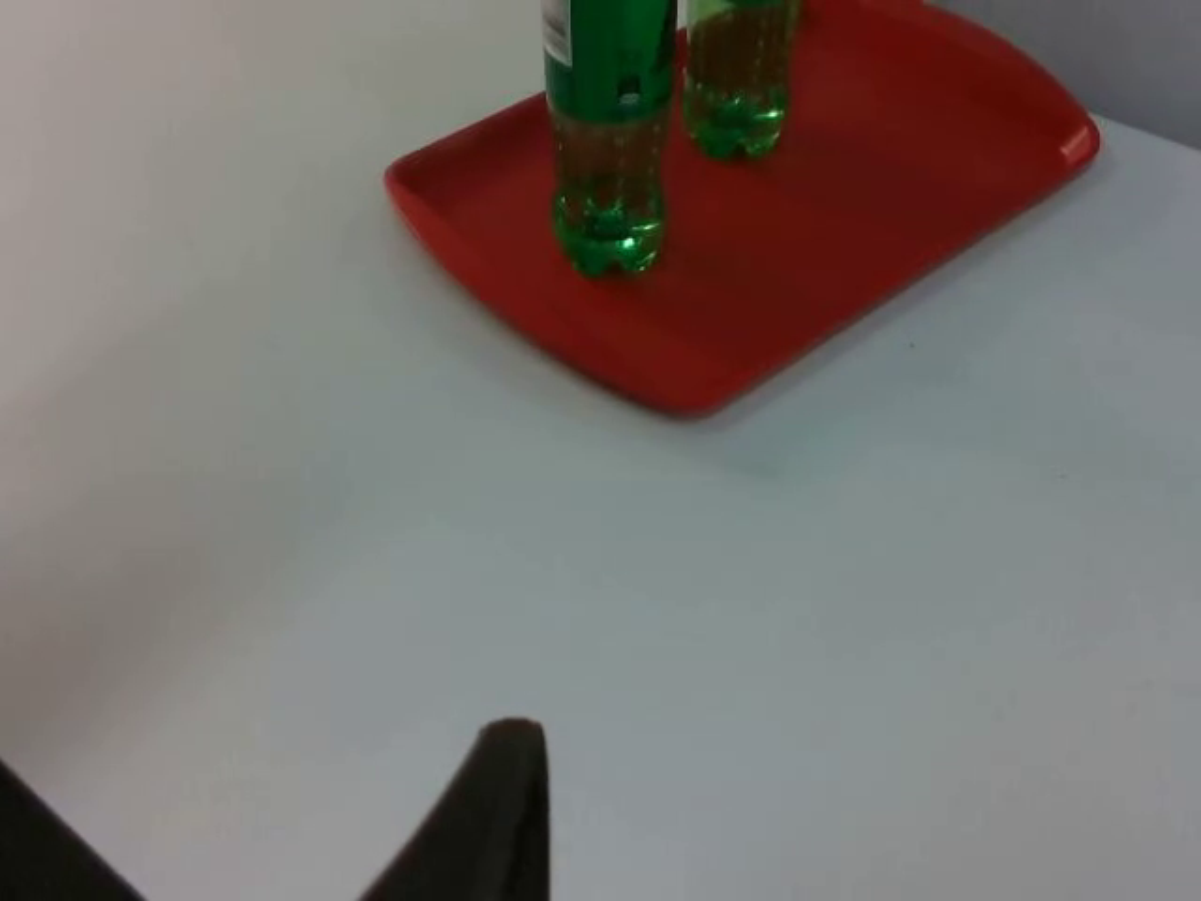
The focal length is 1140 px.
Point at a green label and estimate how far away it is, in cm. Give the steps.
Position in the image: (610, 47)
Endpoints: (547, 61), (672, 61)
Size in pixels = 672 - 547 = 125 px
Real size ≈ 5.7 cm
Distance from the camera = focal length × real size / size in pixels = 1140 × 5.7 / 125 = 52.0 cm
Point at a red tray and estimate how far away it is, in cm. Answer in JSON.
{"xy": [927, 132], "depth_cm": 69.0}
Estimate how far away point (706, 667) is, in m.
0.45
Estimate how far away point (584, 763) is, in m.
0.42
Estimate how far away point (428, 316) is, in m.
0.59
